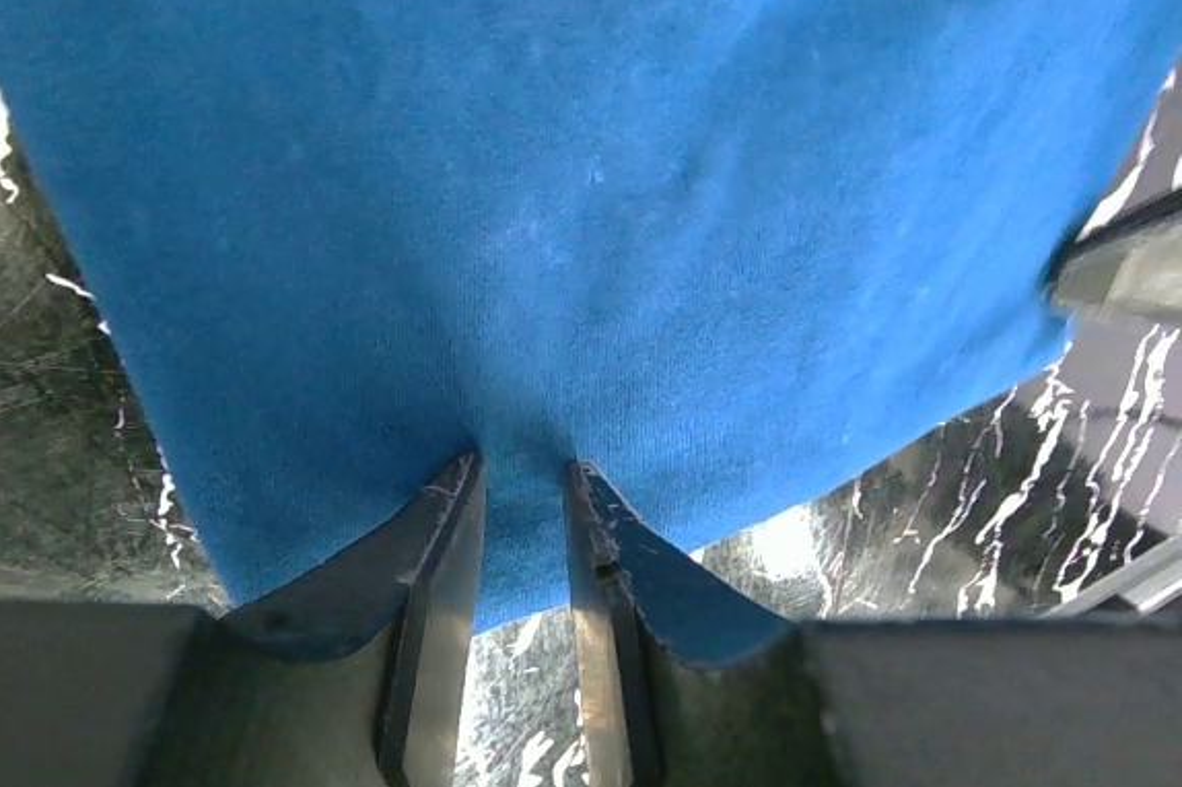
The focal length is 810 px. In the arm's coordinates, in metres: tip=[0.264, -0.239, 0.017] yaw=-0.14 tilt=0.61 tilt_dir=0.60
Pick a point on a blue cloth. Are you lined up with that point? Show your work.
Blue cloth: pixel (684, 182)
Spot straight below the gripper: (515, 484)
Offset right in the picture ≈ 0.030 m
Offset up in the picture ≈ 0.054 m
Picture right, in the arm's axes = (cos(yaw), sin(yaw)) = (cos(-0.14), sin(-0.14)) = (0.990, -0.140)
Picture up, in the arm's axes = (-sin(yaw), cos(yaw)) = (0.140, 0.990)
Move = offset right × picture right + offset up × picture up = 0.030 × (0.990, -0.140) + 0.054 × (0.140, 0.990) = (0.037, 0.049) m
Target = tip + move = (0.264, -0.239) + (0.037, 0.049) = (0.301, -0.190) m
Length of the move = √(0.037² + 0.049²) = 0.061 m
Lined up (within 0.02 m)? 0.061 ≥ 0.02, so no
